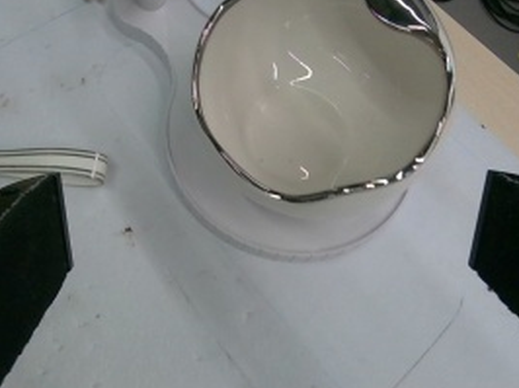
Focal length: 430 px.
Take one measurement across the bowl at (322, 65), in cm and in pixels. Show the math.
True size: about 12.1 cm
Edge pixels: (192, 85), (453, 85)
Size in the image = 453 - 192 = 261 px
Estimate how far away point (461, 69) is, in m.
0.34
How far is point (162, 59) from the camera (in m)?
0.30
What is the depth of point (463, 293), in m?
0.26
